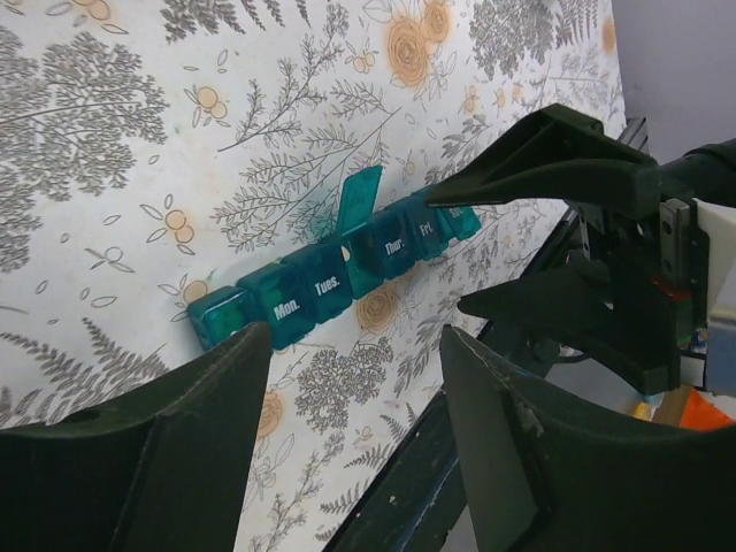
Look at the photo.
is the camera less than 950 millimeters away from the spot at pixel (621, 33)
Yep
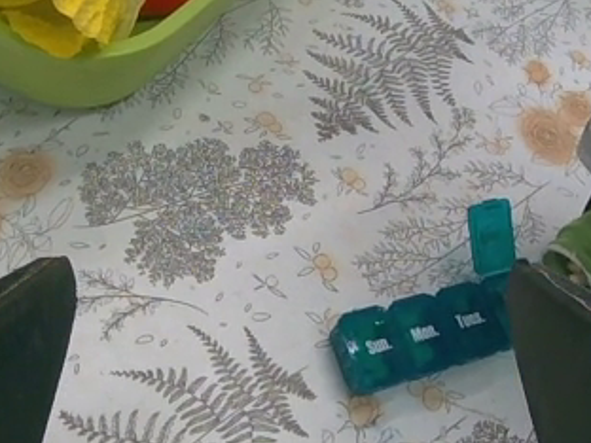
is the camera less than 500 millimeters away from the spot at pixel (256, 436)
Yep
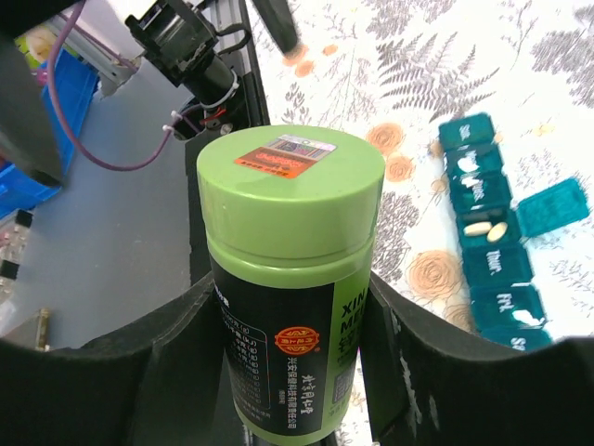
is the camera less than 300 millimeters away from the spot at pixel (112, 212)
Nope
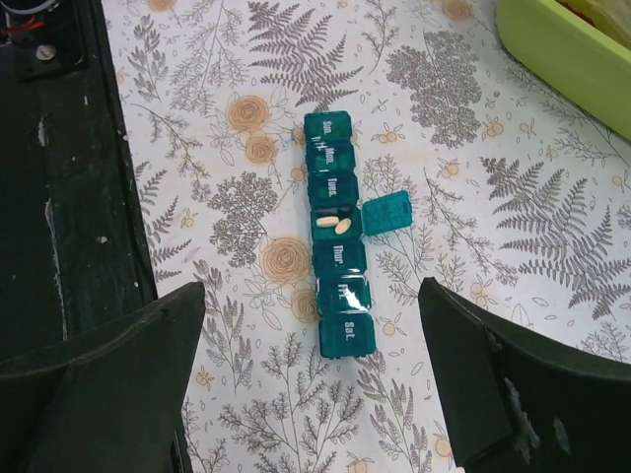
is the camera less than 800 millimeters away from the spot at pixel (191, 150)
Yep
